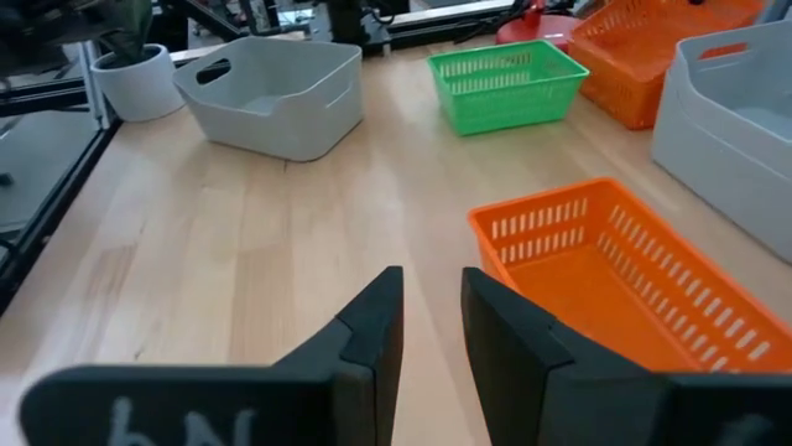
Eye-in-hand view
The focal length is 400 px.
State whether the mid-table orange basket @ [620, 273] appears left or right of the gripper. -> Right.
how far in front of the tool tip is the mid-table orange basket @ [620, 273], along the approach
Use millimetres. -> 158 millimetres.
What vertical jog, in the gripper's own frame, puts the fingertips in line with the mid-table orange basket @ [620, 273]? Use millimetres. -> 78 millimetres down.
